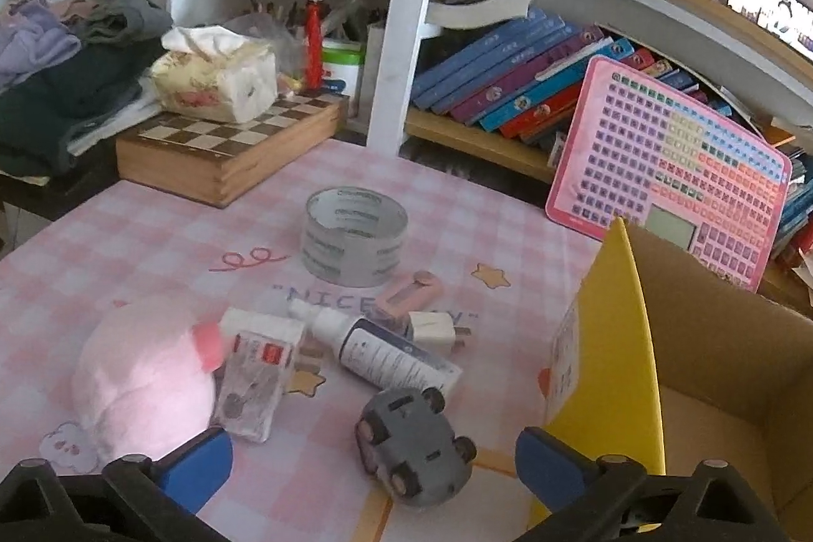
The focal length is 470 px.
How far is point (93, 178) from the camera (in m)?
0.410
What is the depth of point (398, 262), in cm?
37.7
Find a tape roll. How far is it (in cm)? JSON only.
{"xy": [356, 237], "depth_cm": 34.2}
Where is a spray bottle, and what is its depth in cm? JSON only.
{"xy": [387, 355], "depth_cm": 27.7}
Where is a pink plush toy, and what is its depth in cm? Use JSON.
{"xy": [144, 387], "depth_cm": 19.2}
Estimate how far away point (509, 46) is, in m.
0.507
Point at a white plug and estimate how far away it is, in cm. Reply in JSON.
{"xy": [437, 330], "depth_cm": 30.2}
